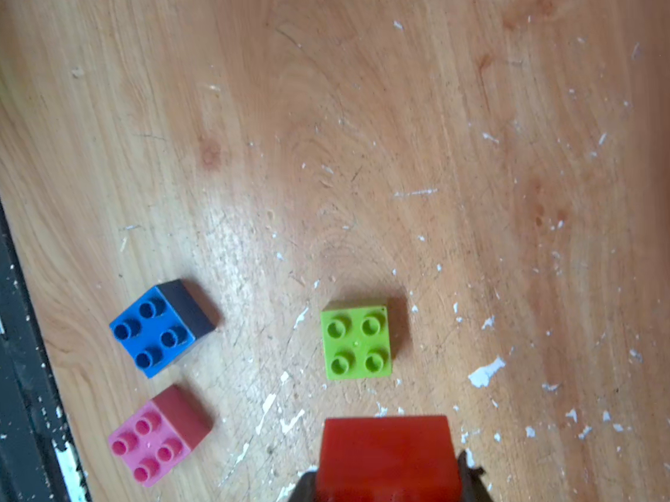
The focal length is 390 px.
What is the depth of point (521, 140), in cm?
19.3
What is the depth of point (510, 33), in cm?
18.9
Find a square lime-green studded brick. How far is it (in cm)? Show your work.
Pixel: (356, 328)
Opposite edges: (353, 306), (360, 378)
Apparent size = sqrt((360 - 353)^2 + (378 - 306)^2) = 72 px
Real size ≈ 3.2 cm
Depth = focal length * real size / apparent size = 390 * 3.2 / 72 = 17.3 cm
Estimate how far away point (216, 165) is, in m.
0.202
